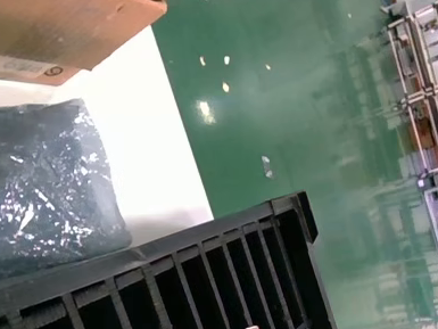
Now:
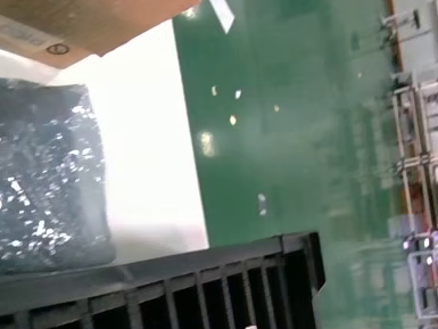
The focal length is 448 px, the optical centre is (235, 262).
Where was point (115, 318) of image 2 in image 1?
[138, 289]
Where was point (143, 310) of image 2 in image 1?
[158, 280]
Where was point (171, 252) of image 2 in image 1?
[176, 229]
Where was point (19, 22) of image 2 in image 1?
[19, 57]
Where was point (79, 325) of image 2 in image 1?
[111, 297]
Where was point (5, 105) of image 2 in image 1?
[20, 129]
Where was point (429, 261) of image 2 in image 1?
out of view
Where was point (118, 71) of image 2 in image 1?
[107, 76]
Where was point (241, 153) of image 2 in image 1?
[239, 118]
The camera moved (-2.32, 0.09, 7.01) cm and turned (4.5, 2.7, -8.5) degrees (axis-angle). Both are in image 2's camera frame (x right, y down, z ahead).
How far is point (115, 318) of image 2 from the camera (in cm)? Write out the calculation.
In image 1: (138, 289)
Lens distortion: small
Without the rotation = (138, 289) rotated by (-4.5, -2.7, 8.5) degrees = (109, 308)
Disparity in y = 308 − 318 = -10 px
Pixels from centre = 308 − 262 = 46 px
Depth = (focal length × move down − pixels from centre × move ahead) ÷ disparity = (448 × 0.09 − 46 × 7.01) ÷ (-10) = (40.32 − 322.46) ÷ (-10) = -282.14 ÷ (-10) = 28.2 cm
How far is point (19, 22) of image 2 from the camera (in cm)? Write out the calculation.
In image 1: (19, 57)
Lens distortion: small
Without the rotation = (19, 57) rotated by (-4.5, -2.7, 8.5) degrees = (31, 64)
Disparity in y = 64 − 22 = 42 px
Pixels from centre = 64 − 262 = -198 px
Depth = (focal length × move down − pixels from centre × move ahead) ÷ disparity = (448 × 0.09 − (-198) × 7.01) ÷ 42 = (40.32 − (-1387.98)) ÷ 42 = 1428.3 ÷ 42 = 34.0 cm
